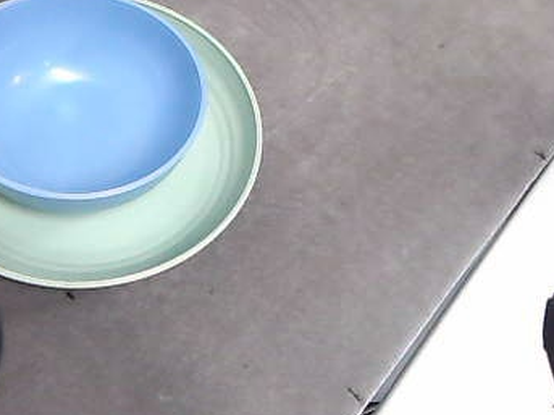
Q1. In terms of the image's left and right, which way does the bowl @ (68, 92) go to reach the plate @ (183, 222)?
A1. right

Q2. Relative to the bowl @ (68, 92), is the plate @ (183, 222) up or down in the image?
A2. down

